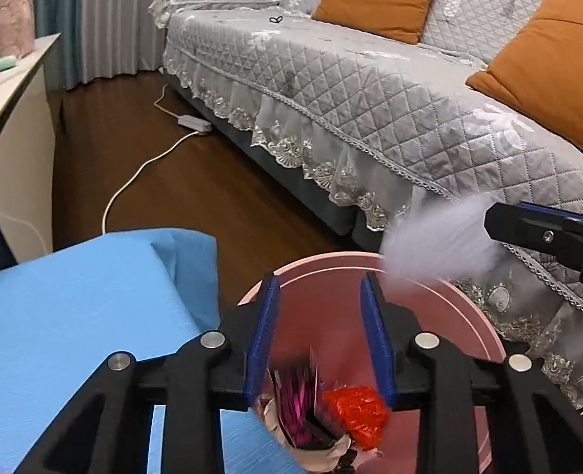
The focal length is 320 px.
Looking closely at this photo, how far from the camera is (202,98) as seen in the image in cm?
100.0

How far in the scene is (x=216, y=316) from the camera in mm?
326

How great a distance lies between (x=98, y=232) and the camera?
0.66 metres

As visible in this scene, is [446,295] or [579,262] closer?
[579,262]

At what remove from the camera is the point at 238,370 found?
7.6 centimetres

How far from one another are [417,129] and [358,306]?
0.27 metres

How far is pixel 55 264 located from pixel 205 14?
1212 mm

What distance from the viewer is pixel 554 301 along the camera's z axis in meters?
0.31

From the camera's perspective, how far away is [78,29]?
1.21 metres

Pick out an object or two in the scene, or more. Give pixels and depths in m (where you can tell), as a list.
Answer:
- dark pink wrapper (294,401)
- pink bin (469,330): 0.270 m
- blue-covered table (38,330)

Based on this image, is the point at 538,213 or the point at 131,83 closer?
the point at 538,213

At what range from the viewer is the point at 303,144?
2.047 feet

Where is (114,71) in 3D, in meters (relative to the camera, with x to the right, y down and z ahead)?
(-1.152, -0.987, 1.558)

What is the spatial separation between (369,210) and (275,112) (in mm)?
318

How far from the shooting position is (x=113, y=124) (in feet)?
3.60

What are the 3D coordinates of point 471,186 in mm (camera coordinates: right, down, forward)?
(239, -63, 369)

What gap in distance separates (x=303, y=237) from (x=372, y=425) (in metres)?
0.46

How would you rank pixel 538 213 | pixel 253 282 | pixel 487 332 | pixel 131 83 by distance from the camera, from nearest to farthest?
pixel 538 213
pixel 487 332
pixel 253 282
pixel 131 83
